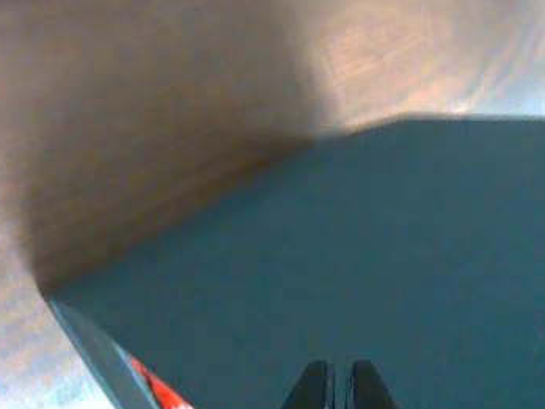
> how far between the point at <52, 178> and the point at <263, 99>
In cm, please. A rough figure will do. Leave out the unit.
14
> Tell me the distance between the point at <544, 84> and the point at <267, 16>. In cm, please. A rough figure will do. Leave out the unit.
37
> Depth comparison between the point at <263, 99> and the point at <57, 5>: which is farther?
point at <263, 99>
> I'd like the distance from the camera to the point at <11, 313>. In cm, please. A rough figure will do. Leave out the unit.
26
